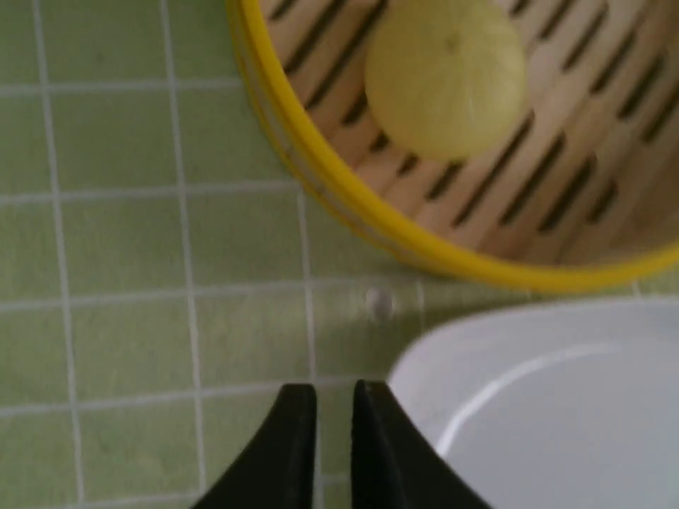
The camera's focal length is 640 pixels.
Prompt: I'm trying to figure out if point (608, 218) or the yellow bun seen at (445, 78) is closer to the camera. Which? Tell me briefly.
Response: The yellow bun seen at (445, 78) is nearer the lens.

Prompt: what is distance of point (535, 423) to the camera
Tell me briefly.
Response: Somewhere near 28.1 centimetres.

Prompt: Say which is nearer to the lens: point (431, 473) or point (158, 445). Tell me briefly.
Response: Point (431, 473) sits closer.

